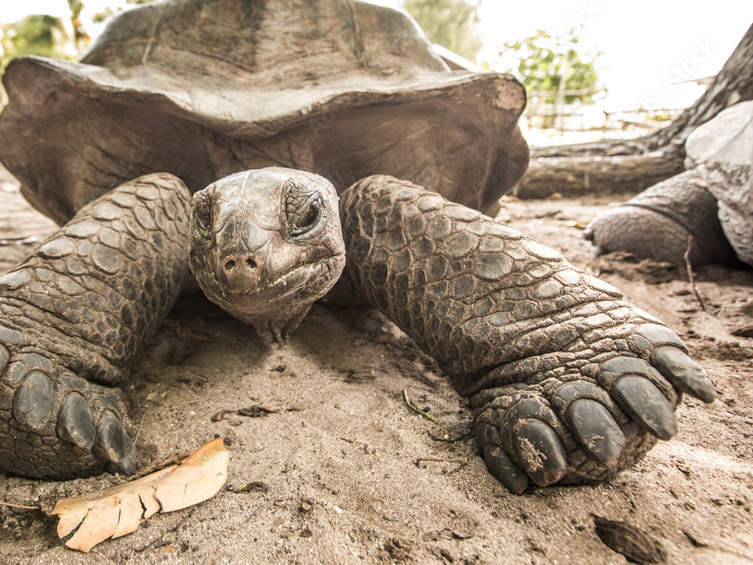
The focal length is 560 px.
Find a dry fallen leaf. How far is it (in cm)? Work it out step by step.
Pixel: (143, 498)
Opposite edges: (57, 532), (228, 461)
Apparent span = sqrt((228 - 57)^2 + (532 - 461)^2) = 185 px
Real span ≈ 13.0 cm
Depth = focal length * real span / apparent span = 560 * 13.0 / 185 = 39.4 cm
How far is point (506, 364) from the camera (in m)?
0.46
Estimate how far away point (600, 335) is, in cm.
43.3
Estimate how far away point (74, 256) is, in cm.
50.9
